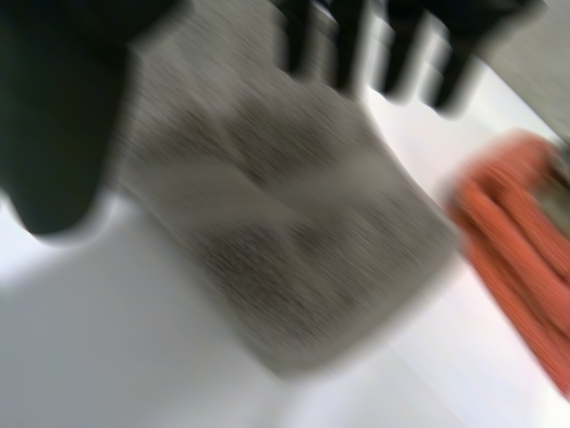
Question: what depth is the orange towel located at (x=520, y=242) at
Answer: Approx. 237 mm.

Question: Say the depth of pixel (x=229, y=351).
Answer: Approx. 153 mm.

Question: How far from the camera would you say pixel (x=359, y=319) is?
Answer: Approx. 183 mm.

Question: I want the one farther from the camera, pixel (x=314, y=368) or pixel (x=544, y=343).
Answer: Pixel (x=544, y=343).

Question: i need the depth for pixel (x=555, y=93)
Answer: Approx. 530 mm.

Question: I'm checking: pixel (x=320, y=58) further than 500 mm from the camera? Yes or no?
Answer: No.

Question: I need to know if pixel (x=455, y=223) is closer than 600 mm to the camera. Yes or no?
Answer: Yes.

